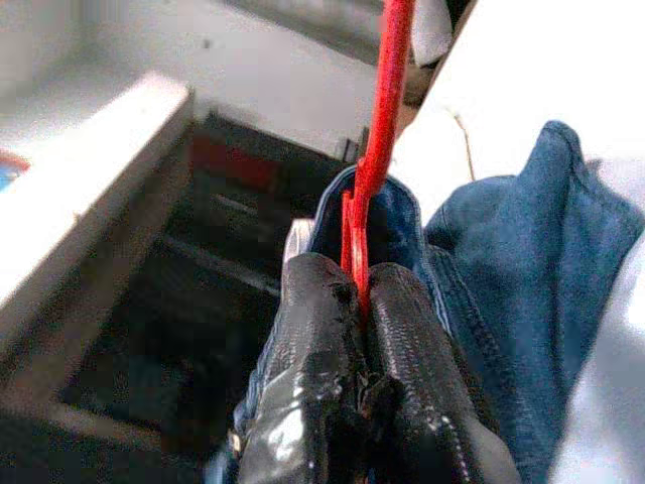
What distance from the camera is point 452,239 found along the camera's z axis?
32.6 cm

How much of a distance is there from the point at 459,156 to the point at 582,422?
0.341 metres

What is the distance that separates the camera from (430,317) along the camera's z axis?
7.0 centimetres

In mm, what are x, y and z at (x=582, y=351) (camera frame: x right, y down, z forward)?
(122, 54, 194)

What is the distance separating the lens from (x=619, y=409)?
172 mm

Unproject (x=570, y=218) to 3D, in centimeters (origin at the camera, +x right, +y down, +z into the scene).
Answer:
(12.9, -1.0, 21.4)

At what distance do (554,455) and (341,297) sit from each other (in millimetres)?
181

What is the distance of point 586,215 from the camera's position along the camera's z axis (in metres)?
0.209

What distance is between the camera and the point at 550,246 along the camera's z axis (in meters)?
0.208

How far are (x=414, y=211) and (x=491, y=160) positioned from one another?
9.41 inches

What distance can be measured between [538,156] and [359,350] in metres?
0.207

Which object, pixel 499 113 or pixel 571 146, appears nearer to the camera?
pixel 571 146

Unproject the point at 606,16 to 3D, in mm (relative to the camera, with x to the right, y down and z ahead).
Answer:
(196, -153, 285)

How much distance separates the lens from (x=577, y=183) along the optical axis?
8.58 inches

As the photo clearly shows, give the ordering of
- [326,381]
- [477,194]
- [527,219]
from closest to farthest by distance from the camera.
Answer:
[326,381], [527,219], [477,194]

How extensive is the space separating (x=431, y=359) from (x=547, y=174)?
192mm

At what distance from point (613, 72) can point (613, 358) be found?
17.9cm

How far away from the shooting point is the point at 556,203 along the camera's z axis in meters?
0.213

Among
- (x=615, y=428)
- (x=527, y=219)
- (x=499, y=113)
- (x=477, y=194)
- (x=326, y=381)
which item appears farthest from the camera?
(x=499, y=113)

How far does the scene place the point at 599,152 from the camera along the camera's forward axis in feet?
0.766

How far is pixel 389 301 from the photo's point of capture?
0.074m

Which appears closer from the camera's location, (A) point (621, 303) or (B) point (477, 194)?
(A) point (621, 303)

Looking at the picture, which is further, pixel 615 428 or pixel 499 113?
pixel 499 113
